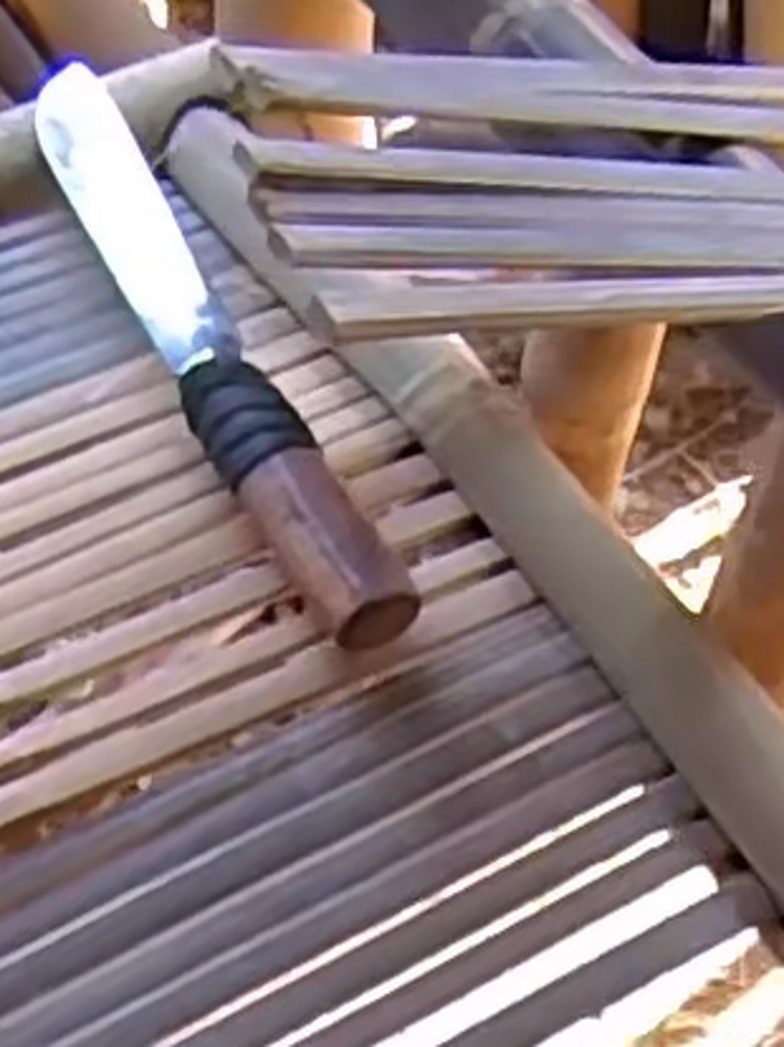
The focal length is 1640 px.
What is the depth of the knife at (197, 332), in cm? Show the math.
Opposite edges: (40, 87), (387, 643)
Actual size across the line of sight ≈ 27.0 cm
Size in the image = √((387 − 40)² + (643 − 87)²) = 655 px
Depth = focal length × actual size ÷ size in the image = 1640 × 27.0 ÷ 655 = 67.6 cm
